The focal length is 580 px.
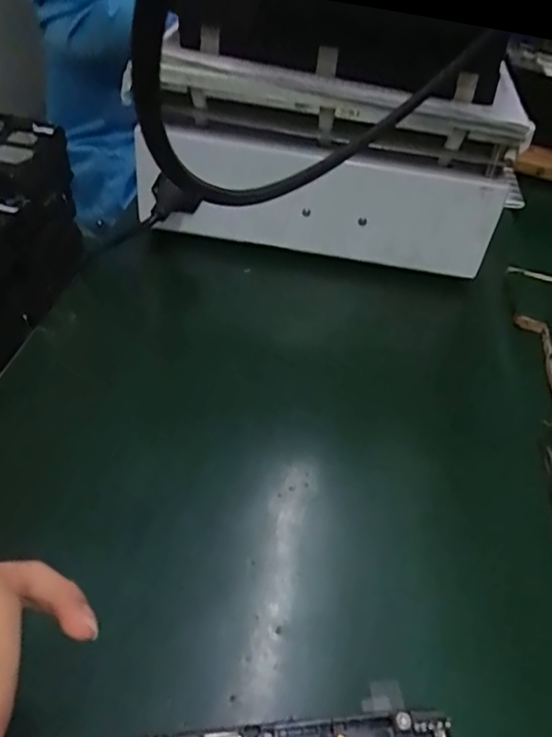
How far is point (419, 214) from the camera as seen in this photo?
0.467 metres

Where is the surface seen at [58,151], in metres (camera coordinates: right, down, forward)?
(-0.290, -0.289, 0.775)

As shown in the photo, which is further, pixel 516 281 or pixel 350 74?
pixel 516 281

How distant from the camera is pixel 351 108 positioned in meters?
0.446

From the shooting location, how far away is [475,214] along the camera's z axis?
1.529 ft

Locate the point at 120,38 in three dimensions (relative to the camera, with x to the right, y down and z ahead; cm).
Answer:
(-20.5, -43.5, 76.6)

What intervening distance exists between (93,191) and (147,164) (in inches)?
24.98

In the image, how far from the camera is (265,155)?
47.8 cm

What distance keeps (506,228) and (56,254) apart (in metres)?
0.564

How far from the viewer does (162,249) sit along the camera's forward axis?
1.740 feet

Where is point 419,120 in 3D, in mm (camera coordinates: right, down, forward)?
(107, -183, 430)

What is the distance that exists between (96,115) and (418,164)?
70.6 centimetres

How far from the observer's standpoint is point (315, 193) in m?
0.480

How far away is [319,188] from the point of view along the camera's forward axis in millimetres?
473

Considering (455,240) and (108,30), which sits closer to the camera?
(455,240)

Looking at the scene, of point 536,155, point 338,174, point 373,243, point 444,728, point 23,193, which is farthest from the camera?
point 536,155

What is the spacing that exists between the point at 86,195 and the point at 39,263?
0.413 m

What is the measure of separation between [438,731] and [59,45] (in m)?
0.929

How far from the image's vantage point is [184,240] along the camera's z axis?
1.692ft

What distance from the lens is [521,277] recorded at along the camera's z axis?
528 millimetres

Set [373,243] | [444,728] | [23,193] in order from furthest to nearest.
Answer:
[23,193] → [373,243] → [444,728]

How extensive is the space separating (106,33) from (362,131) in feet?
1.635

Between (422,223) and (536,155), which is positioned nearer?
(422,223)
